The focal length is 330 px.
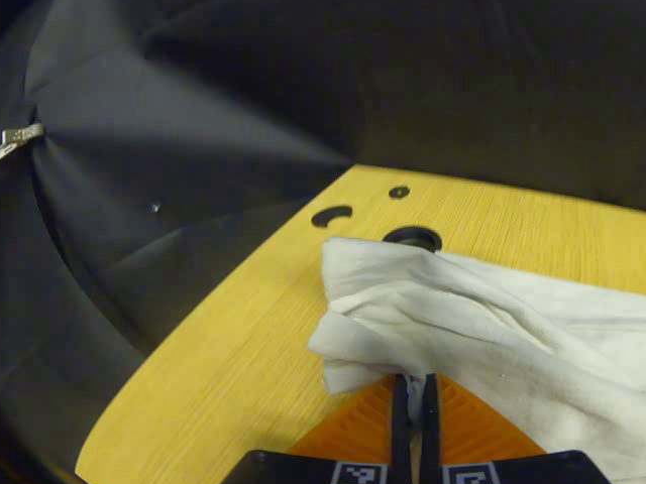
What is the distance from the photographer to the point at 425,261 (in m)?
0.202

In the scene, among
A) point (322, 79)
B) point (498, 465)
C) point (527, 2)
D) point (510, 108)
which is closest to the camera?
point (498, 465)

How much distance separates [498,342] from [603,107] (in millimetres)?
221

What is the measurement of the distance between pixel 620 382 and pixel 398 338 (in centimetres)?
13.7

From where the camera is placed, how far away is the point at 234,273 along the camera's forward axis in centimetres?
30.2

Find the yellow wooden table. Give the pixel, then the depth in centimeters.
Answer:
(229, 370), 21.4 centimeters

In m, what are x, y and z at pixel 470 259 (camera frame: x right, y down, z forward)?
(0.109, 0.016, 0.221)

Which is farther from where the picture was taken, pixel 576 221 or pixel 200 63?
pixel 200 63

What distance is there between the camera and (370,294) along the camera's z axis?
0.203m

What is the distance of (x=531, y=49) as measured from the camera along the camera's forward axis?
158 mm

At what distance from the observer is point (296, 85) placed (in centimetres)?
31.0

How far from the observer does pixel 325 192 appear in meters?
0.385

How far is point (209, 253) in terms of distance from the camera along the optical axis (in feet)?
1.680

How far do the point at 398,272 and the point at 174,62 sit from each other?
405mm

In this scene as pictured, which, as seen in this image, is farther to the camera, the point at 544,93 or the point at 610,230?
the point at 610,230

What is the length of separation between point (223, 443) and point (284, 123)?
37.0cm

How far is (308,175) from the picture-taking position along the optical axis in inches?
17.03

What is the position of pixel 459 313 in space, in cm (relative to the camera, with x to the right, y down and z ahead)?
(7.7, 4.8, 17.1)
